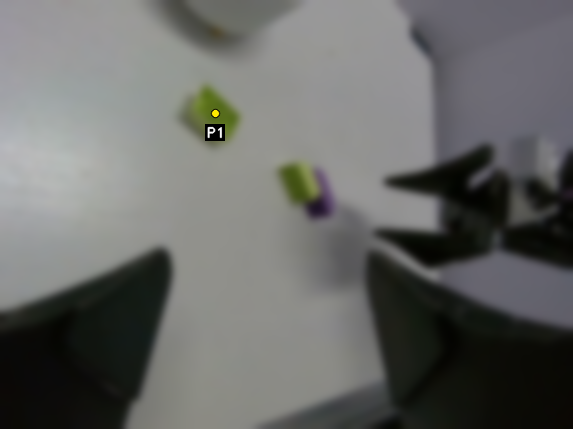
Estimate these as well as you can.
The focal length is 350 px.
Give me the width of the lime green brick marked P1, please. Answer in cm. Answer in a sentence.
I'd estimate 4.5cm.
